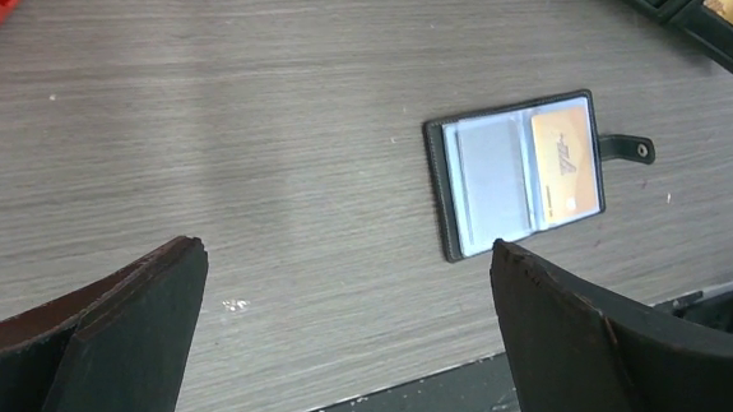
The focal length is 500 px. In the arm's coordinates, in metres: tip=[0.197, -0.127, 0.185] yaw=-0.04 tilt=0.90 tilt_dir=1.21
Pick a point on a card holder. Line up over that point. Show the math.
Card holder: at (514, 167)
Spot straight below the gripper: (245, 207)
Offset right in the image: about 0.196 m
Offset up in the image: about 0.024 m
Image right, in the arm's axes = (cos(yaw), sin(yaw)) = (cos(-0.04), sin(-0.04)) = (0.999, -0.040)
Image up, in the arm's axes = (-sin(yaw), cos(yaw)) = (0.040, 0.999)
Move = offset right * image right + offset up * image up = 0.196 * (0.999, -0.040) + 0.024 * (0.040, 0.999) = (0.197, 0.016) m
New position = tip + move = (0.197, -0.127) + (0.197, 0.016) = (0.394, -0.111) m
Length of the move = sqrt(0.197^2 + 0.016^2) = 0.198 m
Lined up before moving (within 0.02 m)? 0.198 >= 0.02, so no
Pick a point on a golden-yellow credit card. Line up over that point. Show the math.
Golden-yellow credit card: at (562, 135)
Spot straight below the gripper: (245, 207)
Offset right in the image: about 0.244 m
Offset up in the image: about 0.049 m
Image right, in the arm's axes = (cos(yaw), sin(yaw)) = (cos(-0.04), sin(-0.04)) = (0.999, -0.040)
Image up, in the arm's axes = (-sin(yaw), cos(yaw)) = (0.040, 0.999)
Move = offset right * image right + offset up * image up = 0.244 * (0.999, -0.040) + 0.049 * (0.040, 0.999) = (0.246, 0.039) m
New position = tip + move = (0.197, -0.127) + (0.246, 0.039) = (0.443, -0.088) m
Length of the move = sqrt(0.246^2 + 0.039^2) = 0.249 m
Lined up before moving (within 0.02 m)? 0.249 >= 0.02, so no
